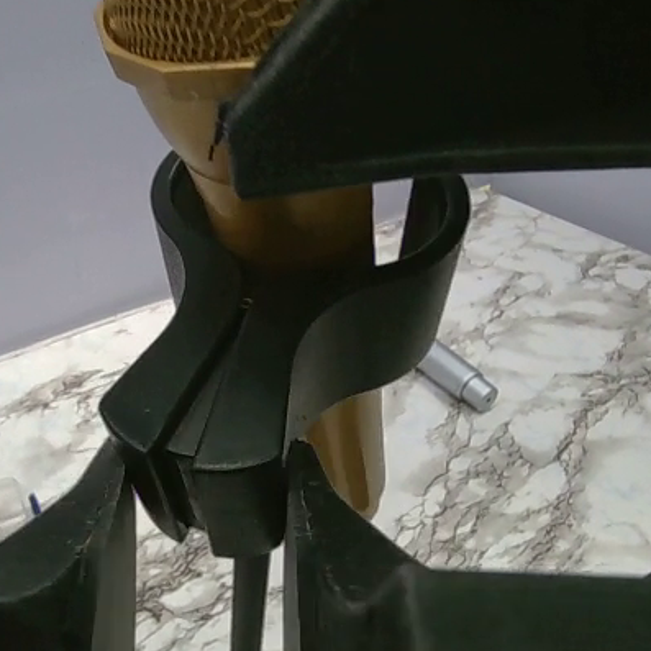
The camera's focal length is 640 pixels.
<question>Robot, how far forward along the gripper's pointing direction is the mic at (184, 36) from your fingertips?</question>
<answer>0.5 inches</answer>
